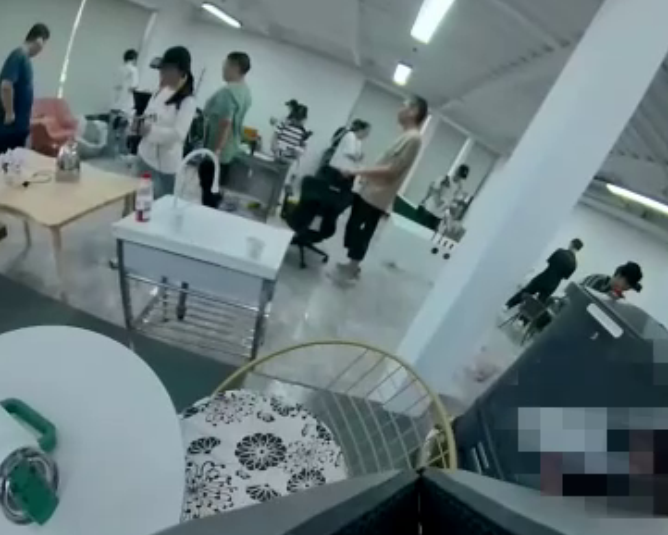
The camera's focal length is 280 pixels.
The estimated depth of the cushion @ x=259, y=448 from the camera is 0.5 metres.
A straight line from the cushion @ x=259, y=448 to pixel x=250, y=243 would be 0.8 metres long.
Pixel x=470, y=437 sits 0.8 metres from the camera.
